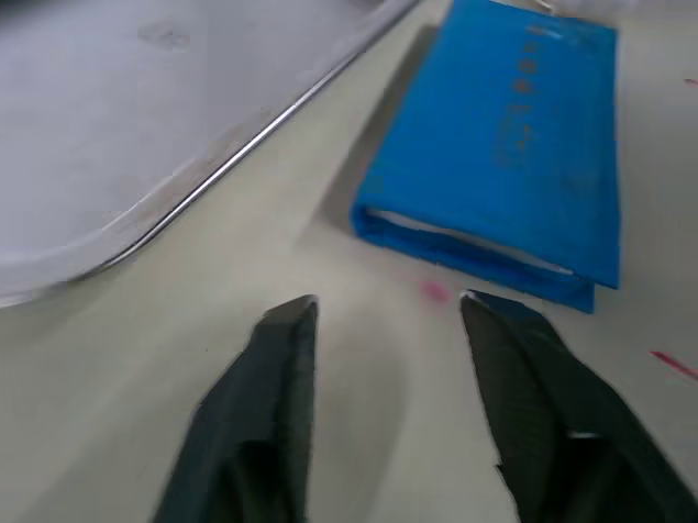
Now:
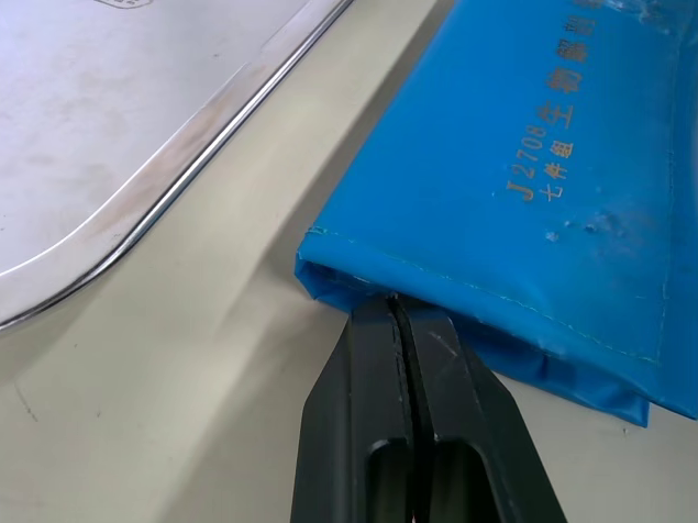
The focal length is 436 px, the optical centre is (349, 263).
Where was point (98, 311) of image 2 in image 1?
[122, 293]
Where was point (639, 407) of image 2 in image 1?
on the gripper
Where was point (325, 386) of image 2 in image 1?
on the gripper
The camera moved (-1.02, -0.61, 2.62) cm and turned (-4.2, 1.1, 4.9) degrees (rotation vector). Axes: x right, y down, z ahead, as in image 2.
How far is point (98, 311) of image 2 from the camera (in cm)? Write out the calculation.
In image 1: (122, 293)
Lens distortion: small
Corrected for the turn = (122, 293) rotated by (4.2, -1.1, -4.9) degrees = (114, 281)
Disparity in y = 281 − 311 = -30 px
Pixels from centre = 281 − 263 = 18 px
Depth = (focal length × move down − pixels from centre × move ahead) / disparity = (436 × (-0.61) − 18 × 2.62) / (-30) = (-265.96 − 47.16) / (-30) = -313.12 / (-30) = 10.4 cm
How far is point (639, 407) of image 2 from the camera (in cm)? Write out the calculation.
In image 1: it moves with the camera, so can't triangulate
Depth by eye ≈ 9.7 cm
